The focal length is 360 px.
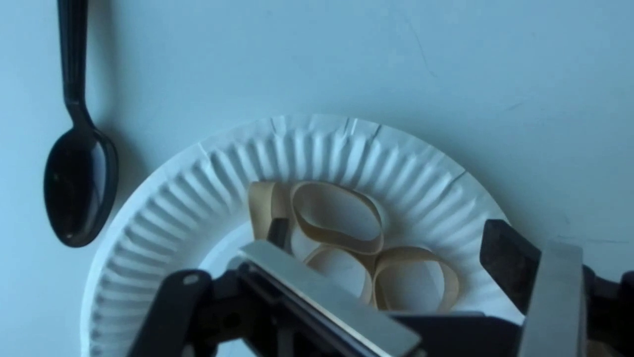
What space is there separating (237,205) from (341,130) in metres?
0.063

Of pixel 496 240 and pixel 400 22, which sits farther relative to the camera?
pixel 400 22

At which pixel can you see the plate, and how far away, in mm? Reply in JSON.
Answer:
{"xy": [148, 237], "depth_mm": 177}

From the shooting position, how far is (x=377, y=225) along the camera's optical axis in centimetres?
18.3

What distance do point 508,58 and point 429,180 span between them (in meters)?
0.071

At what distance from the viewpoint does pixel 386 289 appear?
0.629 feet

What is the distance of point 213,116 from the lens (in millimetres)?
180

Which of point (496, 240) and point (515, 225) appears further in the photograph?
point (515, 225)

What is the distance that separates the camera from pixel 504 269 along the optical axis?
144 mm

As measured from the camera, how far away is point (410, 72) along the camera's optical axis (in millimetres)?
178

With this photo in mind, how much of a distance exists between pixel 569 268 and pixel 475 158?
0.078 m

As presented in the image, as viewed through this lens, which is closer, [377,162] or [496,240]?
[496,240]

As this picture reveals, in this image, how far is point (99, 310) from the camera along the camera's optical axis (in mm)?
182

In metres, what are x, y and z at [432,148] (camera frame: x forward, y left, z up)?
(0.171, -0.054, 0.015)

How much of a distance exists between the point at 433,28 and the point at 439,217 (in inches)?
3.64

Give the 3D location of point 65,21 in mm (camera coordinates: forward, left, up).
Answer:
(166, 116, 73)

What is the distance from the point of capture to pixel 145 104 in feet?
0.589

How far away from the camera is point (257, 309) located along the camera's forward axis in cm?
11.2
